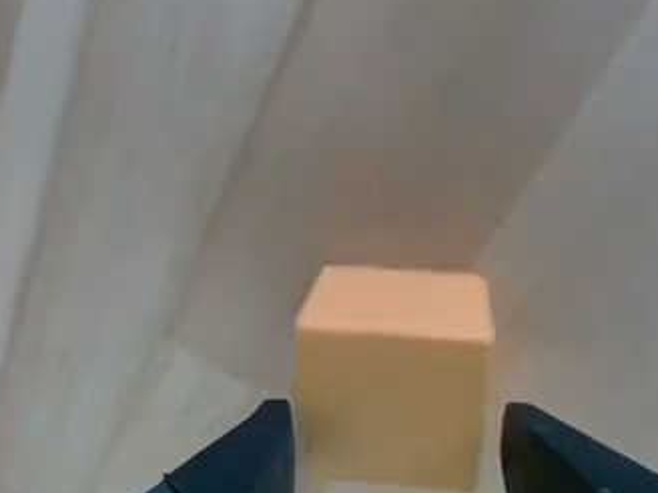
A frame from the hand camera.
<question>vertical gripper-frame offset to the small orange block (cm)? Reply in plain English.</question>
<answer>About 1.4 cm up.</answer>
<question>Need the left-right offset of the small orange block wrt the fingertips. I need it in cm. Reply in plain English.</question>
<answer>Something like 0.2 cm to the left.</answer>
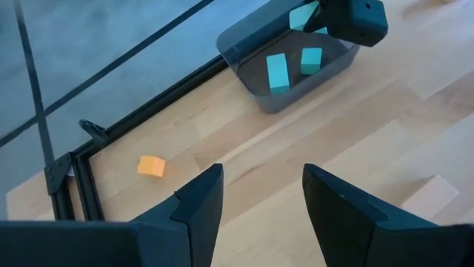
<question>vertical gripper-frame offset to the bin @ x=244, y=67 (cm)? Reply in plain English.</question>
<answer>About 2.4 cm up.</answer>
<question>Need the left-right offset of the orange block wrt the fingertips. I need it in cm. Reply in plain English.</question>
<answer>Something like 15.4 cm to the left.</answer>
